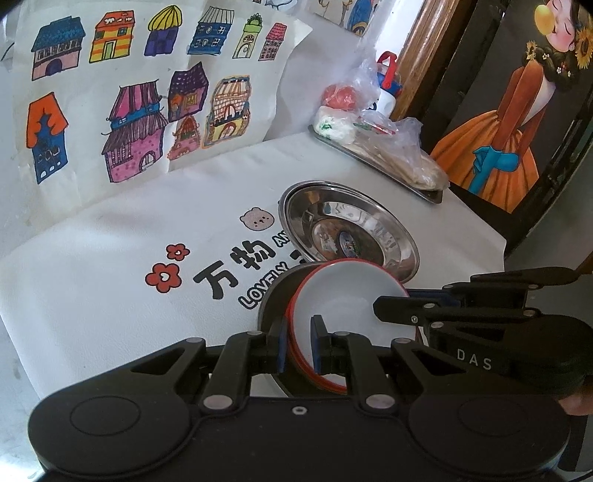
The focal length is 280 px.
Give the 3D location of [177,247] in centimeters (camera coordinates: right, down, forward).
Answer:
(-11.7, -0.8, 24.9)

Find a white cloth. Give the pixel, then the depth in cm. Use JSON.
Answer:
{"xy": [111, 260], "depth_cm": 21.2}

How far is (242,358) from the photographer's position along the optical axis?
8.2 cm

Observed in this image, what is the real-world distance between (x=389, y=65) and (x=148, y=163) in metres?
0.54

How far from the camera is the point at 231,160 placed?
1.259 feet

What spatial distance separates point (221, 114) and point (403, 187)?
0.36m

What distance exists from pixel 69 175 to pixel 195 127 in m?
0.17

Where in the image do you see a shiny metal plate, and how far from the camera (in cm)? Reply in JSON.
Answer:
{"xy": [393, 226], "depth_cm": 34.4}

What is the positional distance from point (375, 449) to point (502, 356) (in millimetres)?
83

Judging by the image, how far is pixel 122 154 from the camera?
0.25m

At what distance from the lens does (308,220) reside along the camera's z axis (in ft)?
1.02

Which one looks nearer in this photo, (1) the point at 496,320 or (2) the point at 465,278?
(1) the point at 496,320

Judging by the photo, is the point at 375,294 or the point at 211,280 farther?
the point at 211,280

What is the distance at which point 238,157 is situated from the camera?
39.4cm

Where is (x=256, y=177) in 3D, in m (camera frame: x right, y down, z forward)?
(-0.059, -0.110, 0.374)

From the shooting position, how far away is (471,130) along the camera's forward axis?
31.18 inches

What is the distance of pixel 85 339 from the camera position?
160mm

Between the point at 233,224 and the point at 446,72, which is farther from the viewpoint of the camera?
the point at 446,72

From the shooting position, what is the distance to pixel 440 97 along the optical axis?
2.357ft
